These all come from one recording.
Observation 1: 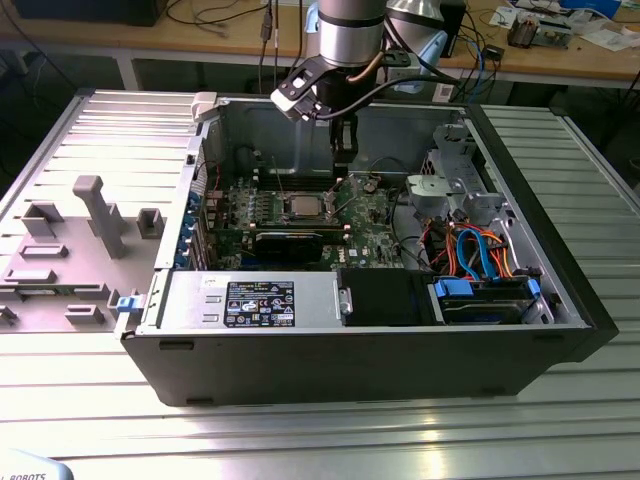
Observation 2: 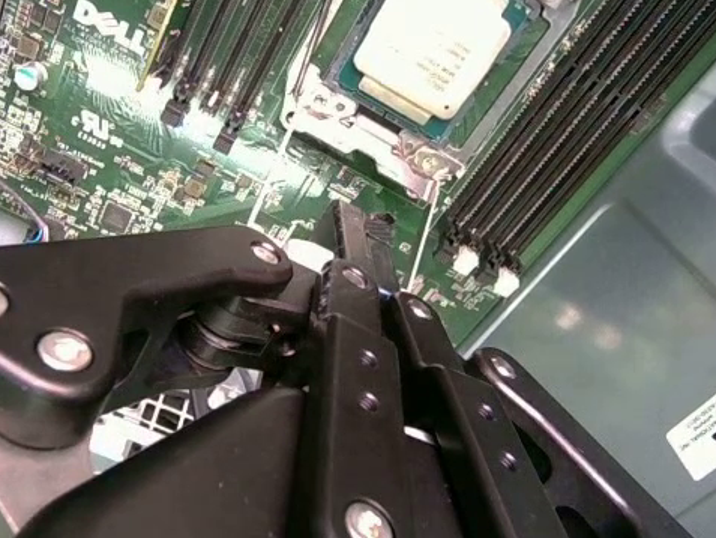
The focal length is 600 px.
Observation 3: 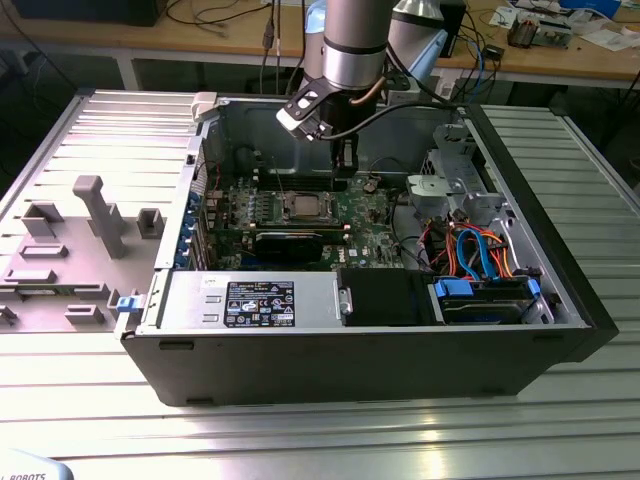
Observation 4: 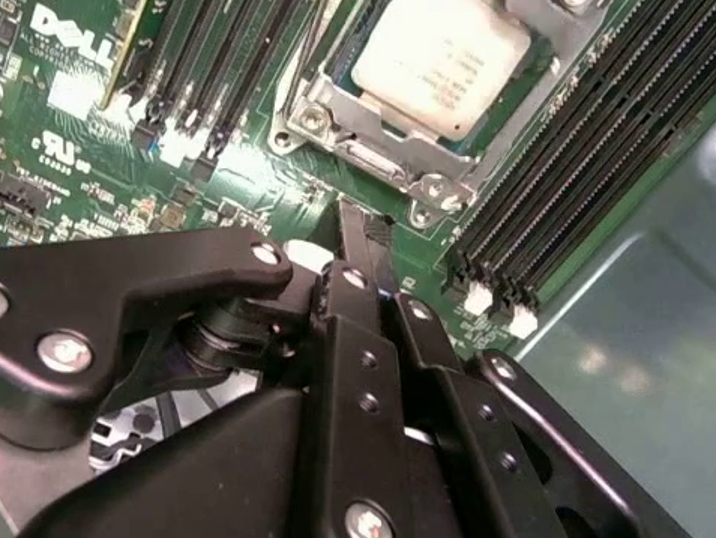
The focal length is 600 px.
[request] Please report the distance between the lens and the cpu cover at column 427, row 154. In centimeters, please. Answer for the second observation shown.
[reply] 23
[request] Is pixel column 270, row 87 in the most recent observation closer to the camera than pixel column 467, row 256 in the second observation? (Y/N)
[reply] Y
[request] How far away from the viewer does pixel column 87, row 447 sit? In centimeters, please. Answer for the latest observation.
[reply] 7
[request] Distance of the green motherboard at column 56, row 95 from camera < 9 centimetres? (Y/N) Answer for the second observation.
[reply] N
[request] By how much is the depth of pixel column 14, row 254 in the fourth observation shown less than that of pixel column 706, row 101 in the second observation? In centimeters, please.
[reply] 15
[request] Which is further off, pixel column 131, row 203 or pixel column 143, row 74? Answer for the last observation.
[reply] pixel column 131, row 203
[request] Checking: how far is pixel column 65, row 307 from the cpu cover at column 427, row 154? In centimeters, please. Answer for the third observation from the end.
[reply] 17
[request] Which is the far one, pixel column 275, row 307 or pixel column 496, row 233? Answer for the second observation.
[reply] pixel column 496, row 233
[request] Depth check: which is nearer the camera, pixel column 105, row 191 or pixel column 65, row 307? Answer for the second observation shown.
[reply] pixel column 65, row 307
